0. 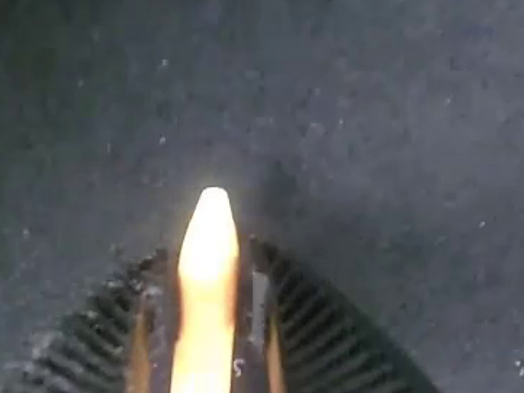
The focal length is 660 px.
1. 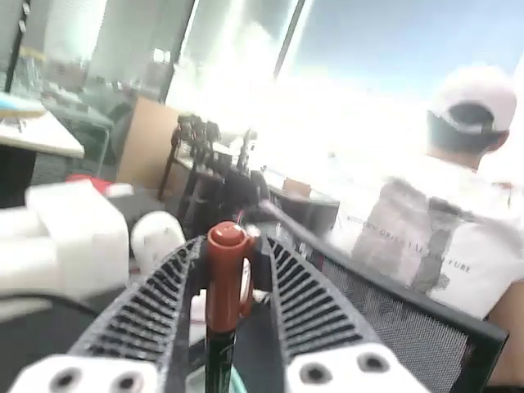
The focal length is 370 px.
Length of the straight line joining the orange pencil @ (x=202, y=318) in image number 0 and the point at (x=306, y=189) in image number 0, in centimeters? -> 3.3 cm
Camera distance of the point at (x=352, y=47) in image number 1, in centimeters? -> 286.7 cm
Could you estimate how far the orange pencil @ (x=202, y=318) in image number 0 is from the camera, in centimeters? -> 12.6 cm
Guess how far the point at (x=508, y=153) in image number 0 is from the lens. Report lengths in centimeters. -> 12.9 cm
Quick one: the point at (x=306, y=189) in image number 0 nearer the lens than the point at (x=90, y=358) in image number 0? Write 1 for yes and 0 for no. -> 0
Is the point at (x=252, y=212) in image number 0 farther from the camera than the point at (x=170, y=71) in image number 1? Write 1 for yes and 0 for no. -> 0
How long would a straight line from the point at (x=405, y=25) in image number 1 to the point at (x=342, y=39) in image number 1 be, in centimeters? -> 46.1 cm
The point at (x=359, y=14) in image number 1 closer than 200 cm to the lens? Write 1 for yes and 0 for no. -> 0
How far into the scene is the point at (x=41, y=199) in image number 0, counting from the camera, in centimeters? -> 13.3 cm
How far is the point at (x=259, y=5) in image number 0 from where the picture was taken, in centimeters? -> 11.7 cm
